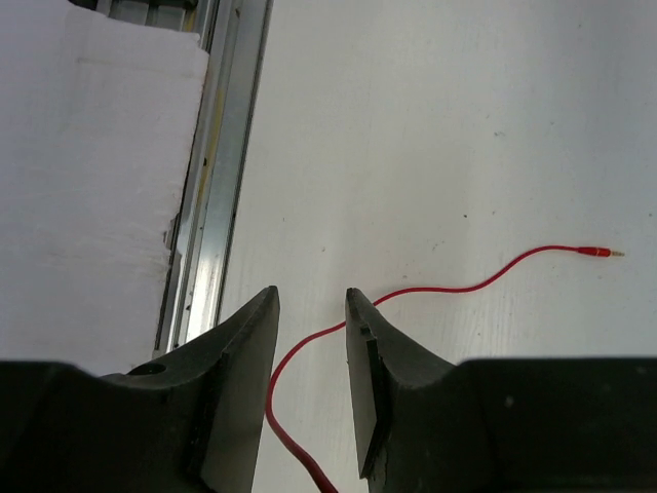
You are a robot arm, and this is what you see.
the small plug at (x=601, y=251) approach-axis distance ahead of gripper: 12 centimetres
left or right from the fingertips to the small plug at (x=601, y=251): right
